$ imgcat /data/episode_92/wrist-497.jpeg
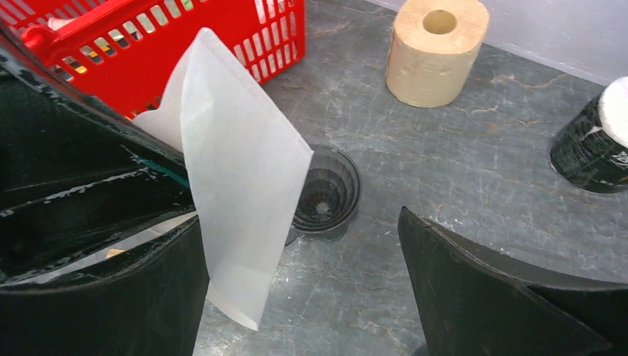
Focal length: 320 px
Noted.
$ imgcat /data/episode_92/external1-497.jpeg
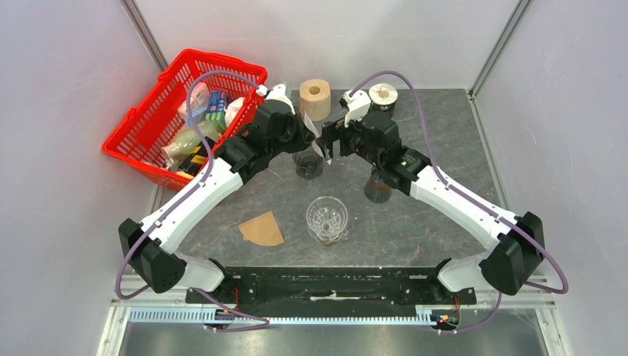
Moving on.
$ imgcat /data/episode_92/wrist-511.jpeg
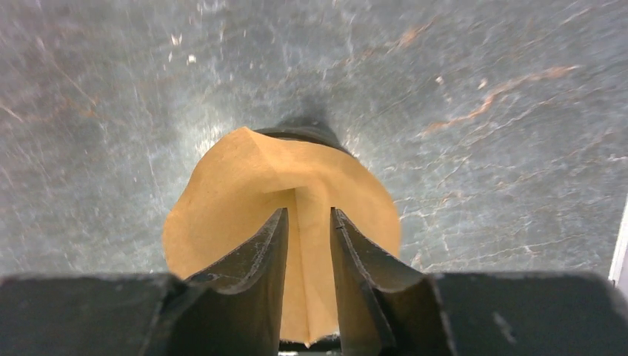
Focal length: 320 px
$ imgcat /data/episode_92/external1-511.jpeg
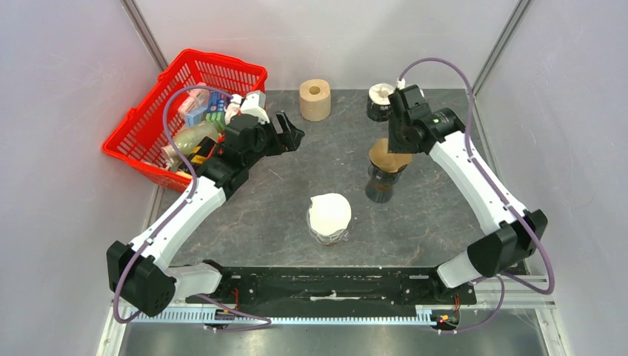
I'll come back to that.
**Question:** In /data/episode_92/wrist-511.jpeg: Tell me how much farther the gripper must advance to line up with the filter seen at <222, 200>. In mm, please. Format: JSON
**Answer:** {"estimate_mm": 14}

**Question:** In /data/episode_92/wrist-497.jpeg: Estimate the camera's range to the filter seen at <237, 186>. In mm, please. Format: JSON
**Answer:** {"estimate_mm": 145}

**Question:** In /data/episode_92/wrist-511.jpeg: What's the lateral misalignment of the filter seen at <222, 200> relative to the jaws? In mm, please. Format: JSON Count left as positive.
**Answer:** {"left_mm": 44}

